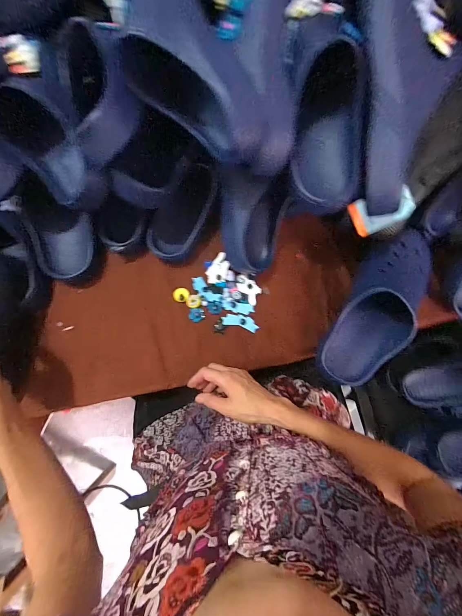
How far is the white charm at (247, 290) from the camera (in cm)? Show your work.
Edge pixels: (236, 277), (256, 302)
Physical size ~ 5.6 cm
Apparent size = sqrt((256 - 236)**2 + (302 - 277)**2) = 32 px
Focal length ~ 280 px
Depth = focal length * physical size / apparent size = 280 * 5.6 / 32 = 49.0 cm
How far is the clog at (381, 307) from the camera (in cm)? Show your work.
Edge pixels: (420, 232), (345, 385)
Physical size ~ 27.7 cm
Apparent size = sqrt((420 - 345)**2 + (385 - 232)**2) = 170 px
Depth = focal length * physical size / apparent size = 280 * 27.7 / 170 = 45.6 cm
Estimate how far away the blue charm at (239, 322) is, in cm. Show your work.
Edge pixels: (220, 318), (258, 327)
Physical size ~ 7.0 cm
Apparent size = sqrt((258 - 220)**2 + (327 - 318)**2) = 39 px
Depth = focal length * physical size / apparent size = 280 * 7.0 / 39 = 50.3 cm
